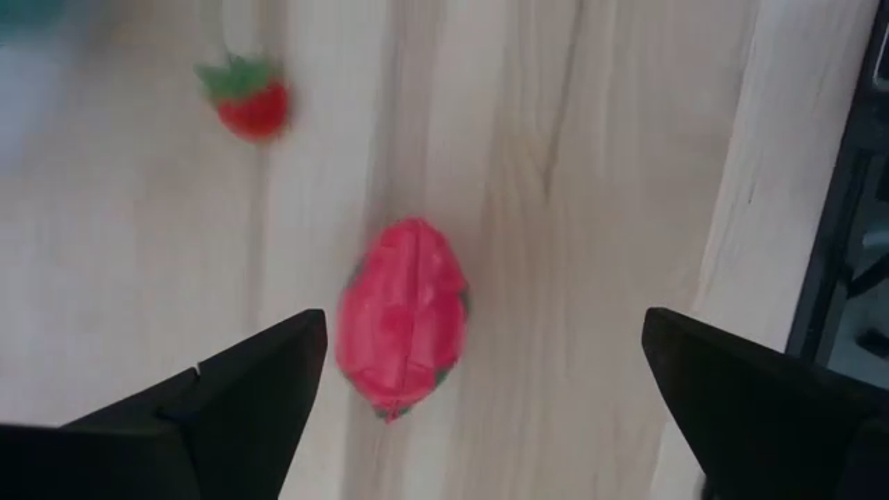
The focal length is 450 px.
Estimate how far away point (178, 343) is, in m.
0.192
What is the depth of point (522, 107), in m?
0.175
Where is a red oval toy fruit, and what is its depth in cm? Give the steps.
Pixel: (403, 306)
Endpoints: (351, 380), (453, 255)
Apparent size = √((453 - 351)² + (380 - 255)²) = 161 px
True size ≈ 5.4 cm
Depth = focal length · true size / apparent size = 450 · 5.4 / 161 = 15.1 cm
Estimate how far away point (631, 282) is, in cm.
18.5
